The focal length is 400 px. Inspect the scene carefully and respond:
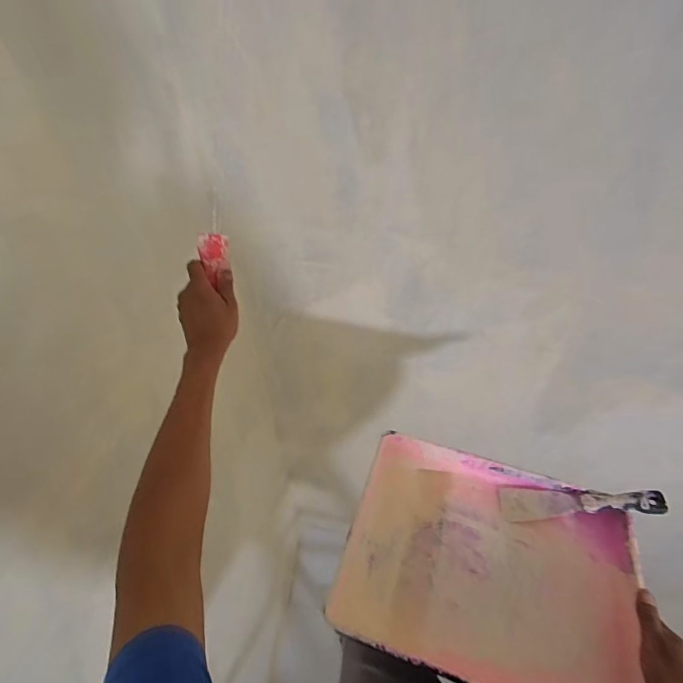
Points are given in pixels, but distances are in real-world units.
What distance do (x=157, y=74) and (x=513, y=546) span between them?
92.7cm

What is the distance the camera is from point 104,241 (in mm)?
590

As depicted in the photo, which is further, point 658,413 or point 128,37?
point 658,413

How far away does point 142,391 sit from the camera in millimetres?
669

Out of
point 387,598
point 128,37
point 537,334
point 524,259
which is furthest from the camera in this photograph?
point 537,334

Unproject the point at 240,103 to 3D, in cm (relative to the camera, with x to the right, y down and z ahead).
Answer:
(-18.9, -45.0, 75.4)

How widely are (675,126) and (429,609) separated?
0.774 metres

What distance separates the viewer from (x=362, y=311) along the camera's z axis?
1.063m

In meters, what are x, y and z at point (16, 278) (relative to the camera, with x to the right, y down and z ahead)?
(-0.390, -0.077, 0.487)

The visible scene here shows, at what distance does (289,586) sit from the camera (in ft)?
6.744

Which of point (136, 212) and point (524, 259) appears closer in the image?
point (136, 212)

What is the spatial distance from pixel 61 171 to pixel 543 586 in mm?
822

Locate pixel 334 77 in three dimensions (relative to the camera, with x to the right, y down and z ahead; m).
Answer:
(-0.012, -0.452, 0.680)

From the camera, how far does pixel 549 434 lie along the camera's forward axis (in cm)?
118.1

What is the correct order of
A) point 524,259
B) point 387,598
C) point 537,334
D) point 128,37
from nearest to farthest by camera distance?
1. point 387,598
2. point 128,37
3. point 524,259
4. point 537,334

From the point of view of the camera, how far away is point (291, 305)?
1120mm

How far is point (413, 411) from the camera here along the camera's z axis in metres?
1.293

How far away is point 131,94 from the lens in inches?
24.83

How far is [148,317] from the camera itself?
67.1 cm

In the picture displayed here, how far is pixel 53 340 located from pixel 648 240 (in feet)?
3.218

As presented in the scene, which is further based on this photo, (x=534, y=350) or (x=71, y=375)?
(x=534, y=350)

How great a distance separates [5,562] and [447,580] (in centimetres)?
54.6

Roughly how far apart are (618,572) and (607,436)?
2.380 ft
